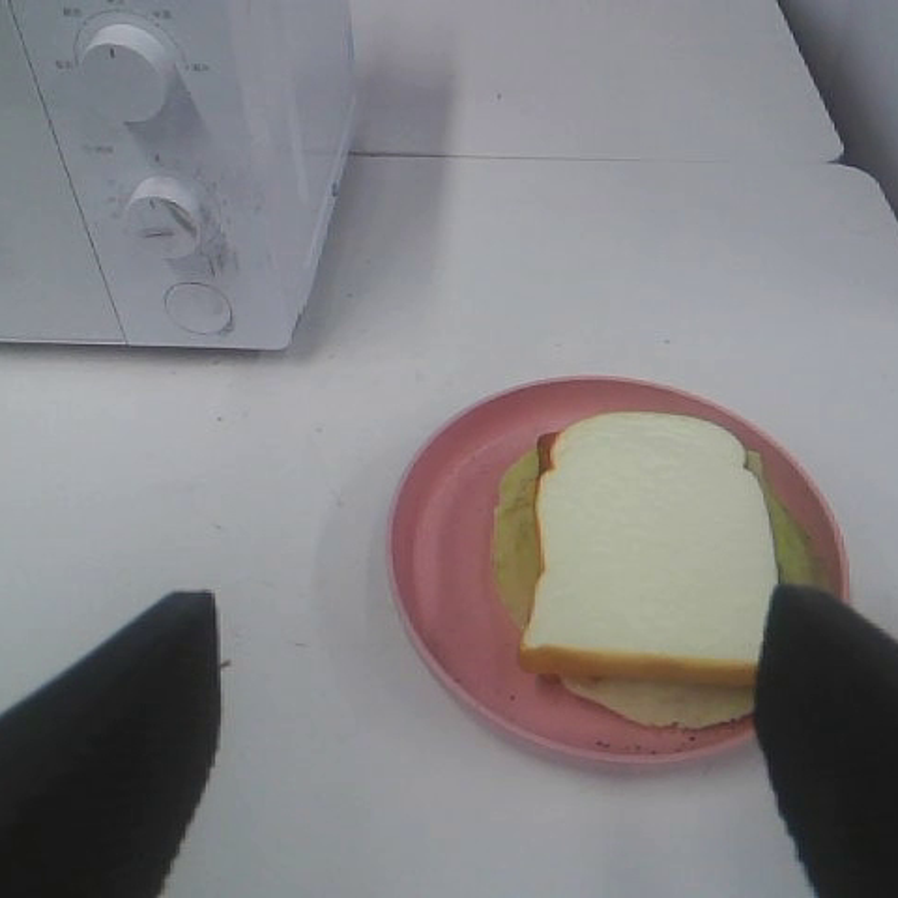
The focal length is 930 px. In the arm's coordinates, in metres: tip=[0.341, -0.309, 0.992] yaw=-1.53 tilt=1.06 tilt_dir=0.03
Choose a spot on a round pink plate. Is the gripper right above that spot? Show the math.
Round pink plate: at (444, 562)
Spot straight below the gripper: below the image
Gap right in the image: about -0.011 m
Gap up in the image: about 0.179 m
Image right, in the arm's axes = (cos(yaw), sin(yaw)) = (cos(-1.53), sin(-1.53)) = (0.041, -0.999)
Image up, in the arm's axes = (-sin(yaw), cos(yaw)) = (0.999, 0.041)
Move = gap right * image right + gap up * image up = -0.011 * (0.041, -0.999) + 0.179 * (0.999, 0.041) = (0.178, 0.018) m
Goal = tip + move = (0.341, -0.309) + (0.178, 0.018) = (0.519, -0.291) m
Length of the move = sqrt(0.178^2 + 0.018^2) = 0.179 m
Lined up (within 0.02 m)? 0.179 >= 0.02, so no
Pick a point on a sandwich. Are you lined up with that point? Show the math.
Sandwich: at (650, 543)
Spot straight below the gripper: below the image
Gap right in the image: about 0.079 m
Gap up in the image: about 0.161 m
Image right, in the arm's axes = (cos(yaw), sin(yaw)) = (cos(-1.53), sin(-1.53)) = (0.041, -0.999)
Image up, in the arm's axes = (-sin(yaw), cos(yaw)) = (0.999, 0.041)
Move = gap right * image right + gap up * image up = 0.079 * (0.041, -0.999) + 0.161 * (0.999, 0.041) = (0.164, -0.072) m
Goal = tip + move = (0.341, -0.309) + (0.164, -0.072) = (0.505, -0.381) m
Length of the move = sqrt(0.164^2 + (-0.072)^2) = 0.179 m
Lined up (within 0.02 m)? 0.179 >= 0.02, so no
